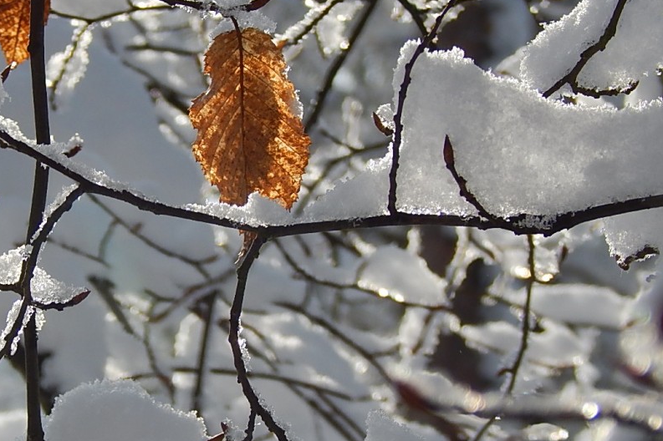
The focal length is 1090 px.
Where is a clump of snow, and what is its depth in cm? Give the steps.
Position in the image: (119, 429)
Opposite edges: (49, 423), (206, 438)
Apparent size = sqrt((206 - 49)**2 + (438 - 423)**2) = 158 px
Physical size ~ 5.7 cm
Depth = focal length * physical size / apparent size = 1090 * 5.7 / 158 = 39.3 cm
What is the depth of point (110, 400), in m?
0.404
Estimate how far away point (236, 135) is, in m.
0.382
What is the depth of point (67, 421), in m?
0.395
